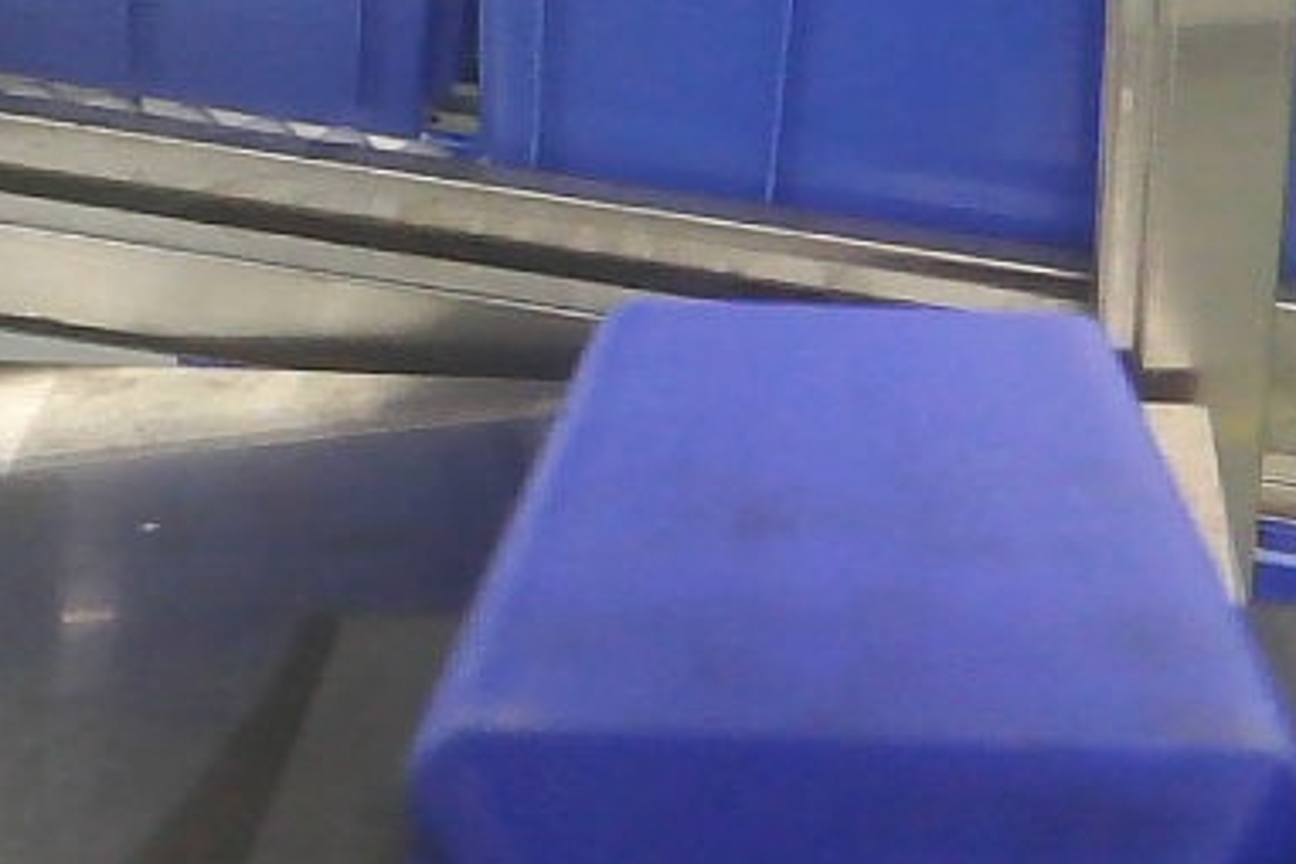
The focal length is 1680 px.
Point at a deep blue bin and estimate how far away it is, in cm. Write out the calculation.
Location: (865, 790)
Opposite edges: (426, 721), (1287, 721)
Apparent size = 1287 - 426 = 861 px
Real size ≈ 3.9 cm
Distance = focal length * real size / apparent size = 1680 * 3.9 / 861 = 7.6 cm
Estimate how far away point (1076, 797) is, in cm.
7.5
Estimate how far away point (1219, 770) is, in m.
0.075
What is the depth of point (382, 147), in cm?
69.2
